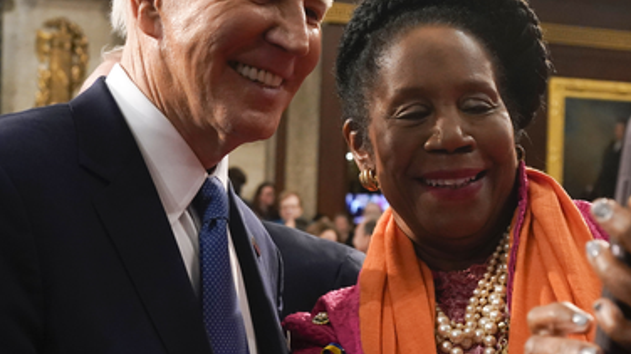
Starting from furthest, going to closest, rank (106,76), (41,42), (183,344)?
(41,42) → (106,76) → (183,344)

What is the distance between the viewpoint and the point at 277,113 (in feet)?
5.30

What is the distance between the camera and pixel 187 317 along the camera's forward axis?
1.46 m

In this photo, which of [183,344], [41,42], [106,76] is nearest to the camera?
[183,344]

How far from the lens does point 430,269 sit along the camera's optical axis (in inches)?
64.1

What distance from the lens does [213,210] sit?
1.64m

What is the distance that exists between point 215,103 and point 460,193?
403 mm

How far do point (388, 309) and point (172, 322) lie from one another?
0.36 metres

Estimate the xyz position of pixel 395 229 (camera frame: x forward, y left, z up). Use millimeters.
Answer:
(1663, -133, -87)

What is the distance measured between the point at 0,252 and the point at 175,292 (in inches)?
10.3

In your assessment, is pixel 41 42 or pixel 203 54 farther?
pixel 41 42

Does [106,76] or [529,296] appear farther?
[106,76]

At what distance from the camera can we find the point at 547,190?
5.07 feet

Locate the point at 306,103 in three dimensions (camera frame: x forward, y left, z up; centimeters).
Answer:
(1018, 9, 75)

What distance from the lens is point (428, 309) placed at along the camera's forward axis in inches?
61.3

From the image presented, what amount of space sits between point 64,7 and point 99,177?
367 inches

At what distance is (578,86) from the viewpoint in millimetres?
10756

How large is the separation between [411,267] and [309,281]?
67 cm

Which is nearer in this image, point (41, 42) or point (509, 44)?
point (509, 44)

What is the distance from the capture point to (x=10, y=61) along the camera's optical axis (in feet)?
33.3

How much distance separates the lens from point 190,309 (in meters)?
1.47

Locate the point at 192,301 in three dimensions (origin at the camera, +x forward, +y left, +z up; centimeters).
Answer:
(148, 18, -18)

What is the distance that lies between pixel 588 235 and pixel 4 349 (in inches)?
33.6
